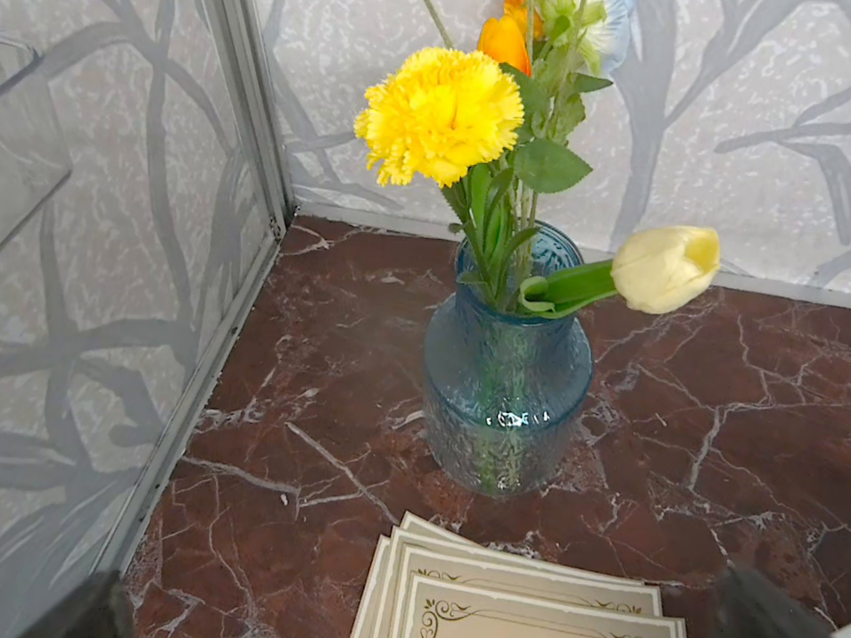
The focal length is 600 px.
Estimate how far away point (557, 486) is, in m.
0.482
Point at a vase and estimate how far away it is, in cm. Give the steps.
Position in the image: (508, 368)
Opposite edges: (425, 350), (581, 412)
Size in the image = sqrt((581 - 425)**2 + (412 - 350)**2) = 168 px
Real size ~ 11.3 cm
Distance = focal length * real size / size in the image = 600 * 11.3 / 168 = 40.4 cm
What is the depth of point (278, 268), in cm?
62.7
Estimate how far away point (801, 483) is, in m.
0.484
